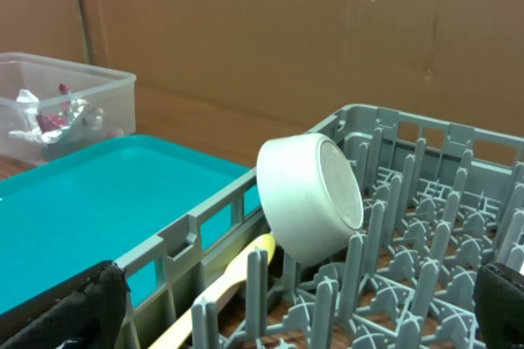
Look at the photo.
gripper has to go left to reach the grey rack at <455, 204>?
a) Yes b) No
b) No
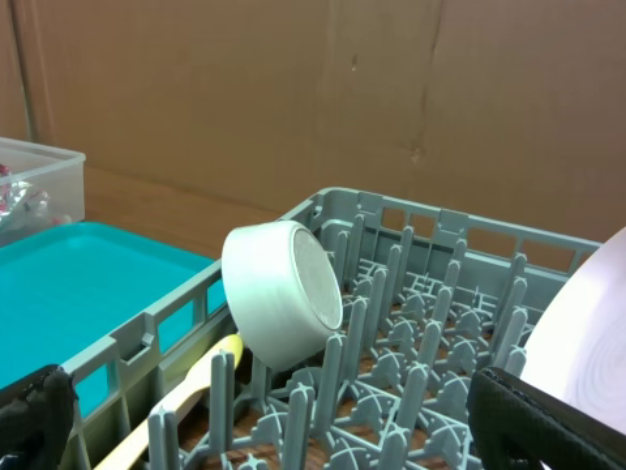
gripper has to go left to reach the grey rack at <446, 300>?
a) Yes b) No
b) No
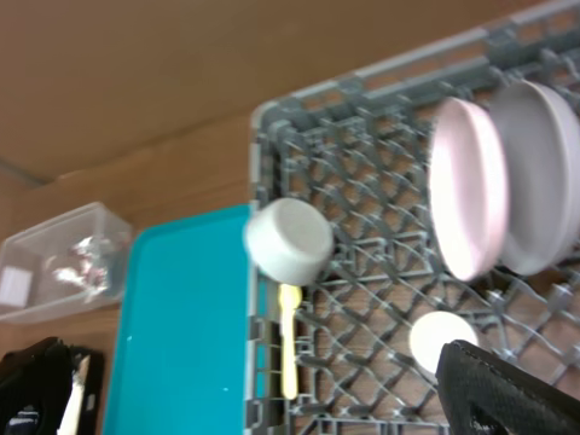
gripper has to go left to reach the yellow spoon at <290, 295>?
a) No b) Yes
a) No
